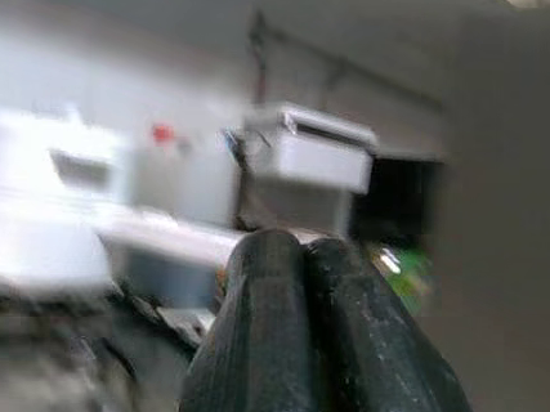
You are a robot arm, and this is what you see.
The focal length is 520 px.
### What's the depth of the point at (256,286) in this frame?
2.8 inches

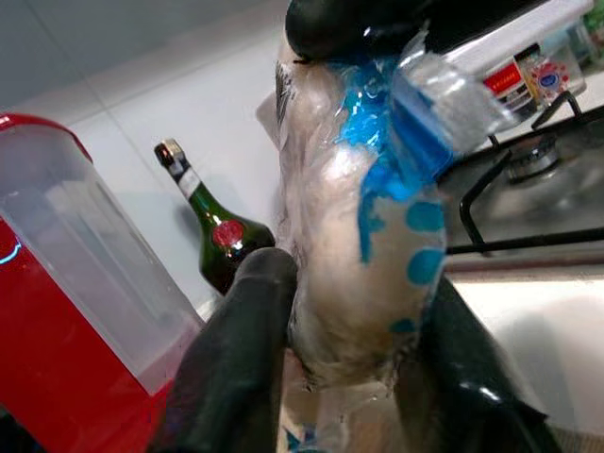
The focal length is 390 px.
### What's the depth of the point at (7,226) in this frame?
10.3 inches

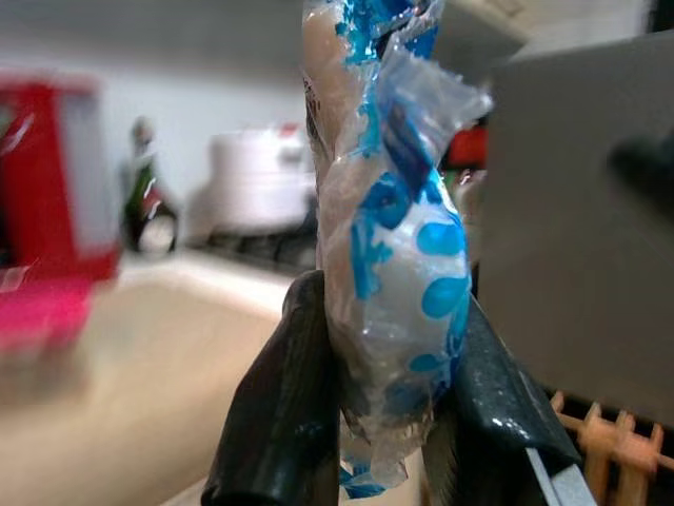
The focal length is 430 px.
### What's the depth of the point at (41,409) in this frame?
11.1 inches

